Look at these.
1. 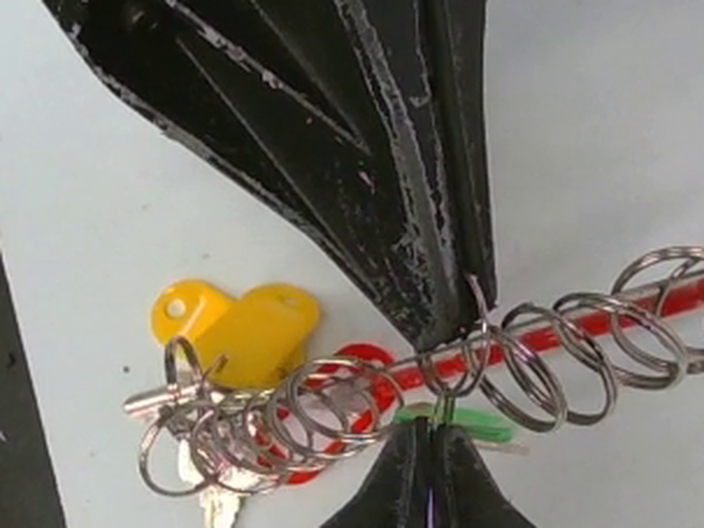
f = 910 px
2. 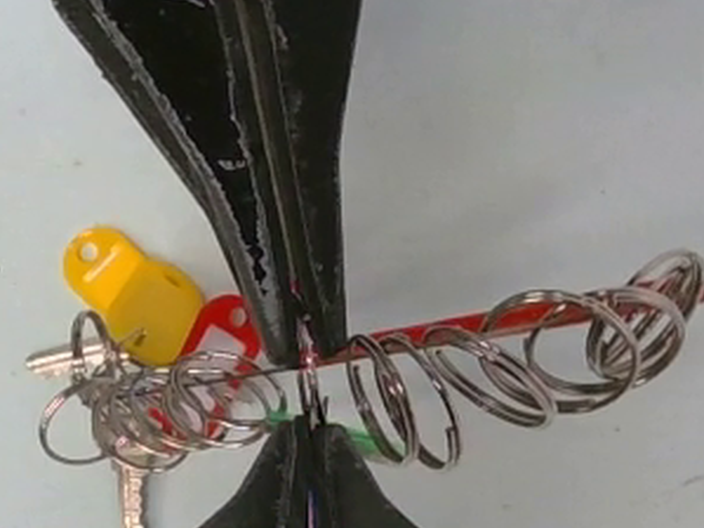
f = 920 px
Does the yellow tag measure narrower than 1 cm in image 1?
No.
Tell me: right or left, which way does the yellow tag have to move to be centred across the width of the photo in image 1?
Right.
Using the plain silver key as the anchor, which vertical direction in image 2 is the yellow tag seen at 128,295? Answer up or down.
Up.
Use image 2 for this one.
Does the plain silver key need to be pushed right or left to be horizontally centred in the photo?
Right.
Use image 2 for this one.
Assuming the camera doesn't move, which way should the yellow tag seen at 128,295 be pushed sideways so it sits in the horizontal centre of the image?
Right.
